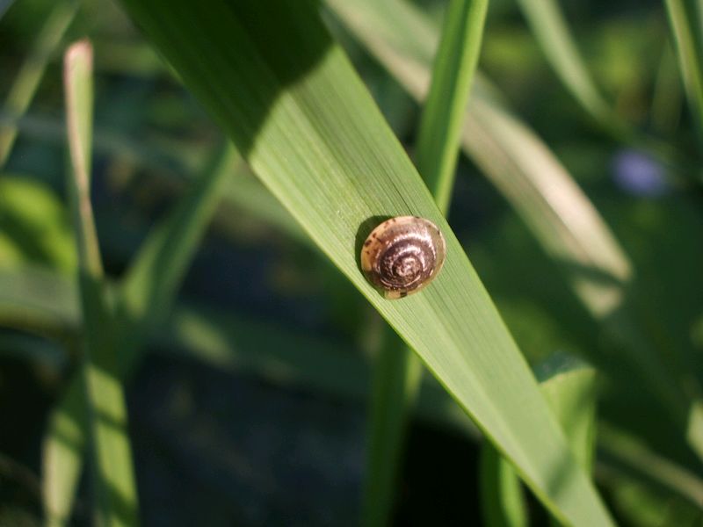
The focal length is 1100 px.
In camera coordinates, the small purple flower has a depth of 0.288 m.
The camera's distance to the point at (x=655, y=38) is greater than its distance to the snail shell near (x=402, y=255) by 0.213 m.
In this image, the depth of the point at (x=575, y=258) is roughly 0.185 m.
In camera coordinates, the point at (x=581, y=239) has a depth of 0.185 m.
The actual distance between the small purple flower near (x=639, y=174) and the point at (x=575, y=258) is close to 0.111 m.
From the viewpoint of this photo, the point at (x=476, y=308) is 0.129 m away.
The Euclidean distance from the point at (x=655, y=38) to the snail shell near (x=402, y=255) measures 0.241 m.
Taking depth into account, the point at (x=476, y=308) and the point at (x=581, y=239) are 0.062 m apart.
